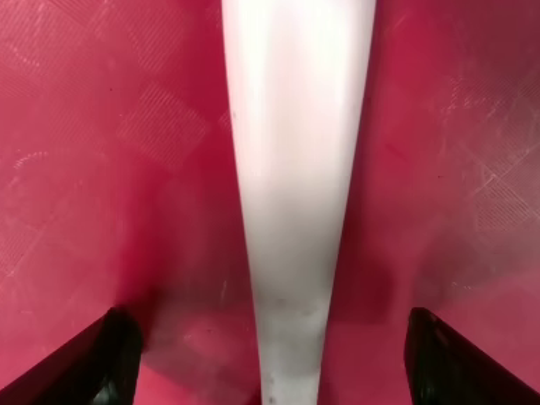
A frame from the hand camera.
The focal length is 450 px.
In the eye-in-hand camera, the up/down gap between the gripper's aim and the fork at x=293, y=171 is 0.039 m up.
The side-to-side move that centers the gripper on the fork at x=293, y=171 is 0.004 m to the right.
